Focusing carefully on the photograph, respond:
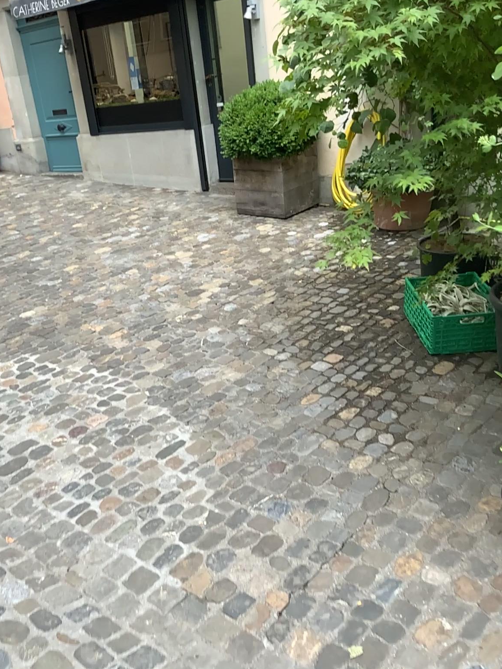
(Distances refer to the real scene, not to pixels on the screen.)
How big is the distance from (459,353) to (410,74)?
5.12 ft

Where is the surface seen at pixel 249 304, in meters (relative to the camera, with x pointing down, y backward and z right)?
(-0.19, -4.45, -0.01)

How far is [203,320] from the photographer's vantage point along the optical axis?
4.27 metres

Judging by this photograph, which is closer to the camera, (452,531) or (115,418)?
(452,531)

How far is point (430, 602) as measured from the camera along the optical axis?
205 centimetres

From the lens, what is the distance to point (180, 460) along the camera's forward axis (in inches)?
112

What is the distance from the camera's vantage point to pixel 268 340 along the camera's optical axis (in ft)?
12.8

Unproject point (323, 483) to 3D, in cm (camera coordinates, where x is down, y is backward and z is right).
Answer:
(57, -264, 28)

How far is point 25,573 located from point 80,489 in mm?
481

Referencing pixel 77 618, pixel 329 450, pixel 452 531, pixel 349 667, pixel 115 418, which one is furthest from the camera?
pixel 115 418

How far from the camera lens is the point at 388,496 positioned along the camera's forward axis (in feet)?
8.31

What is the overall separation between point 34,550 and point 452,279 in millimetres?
2635

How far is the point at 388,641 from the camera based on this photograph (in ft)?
6.33

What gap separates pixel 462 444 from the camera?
280 cm

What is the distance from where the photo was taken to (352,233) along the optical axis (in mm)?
2155

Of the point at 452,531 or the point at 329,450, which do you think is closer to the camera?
the point at 452,531

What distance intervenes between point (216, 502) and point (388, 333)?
1701mm

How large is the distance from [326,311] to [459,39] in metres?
2.18

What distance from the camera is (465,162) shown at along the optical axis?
2.55 meters

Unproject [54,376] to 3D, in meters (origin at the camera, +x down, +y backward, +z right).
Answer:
(0.23, -3.70, -1.06)

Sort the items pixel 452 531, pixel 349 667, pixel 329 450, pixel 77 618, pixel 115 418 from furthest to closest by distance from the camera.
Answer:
1. pixel 115 418
2. pixel 329 450
3. pixel 452 531
4. pixel 77 618
5. pixel 349 667

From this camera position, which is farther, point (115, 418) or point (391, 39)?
point (115, 418)

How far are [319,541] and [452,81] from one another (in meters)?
1.63
